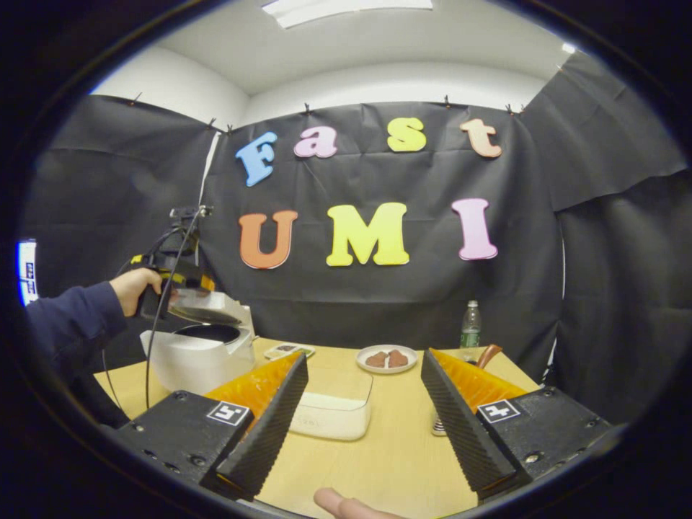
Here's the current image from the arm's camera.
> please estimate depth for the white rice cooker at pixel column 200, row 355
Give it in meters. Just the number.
0.355
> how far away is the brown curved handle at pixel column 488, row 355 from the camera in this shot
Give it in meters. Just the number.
0.331
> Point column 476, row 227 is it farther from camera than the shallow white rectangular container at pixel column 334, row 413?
Yep
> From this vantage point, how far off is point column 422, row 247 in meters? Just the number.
0.911
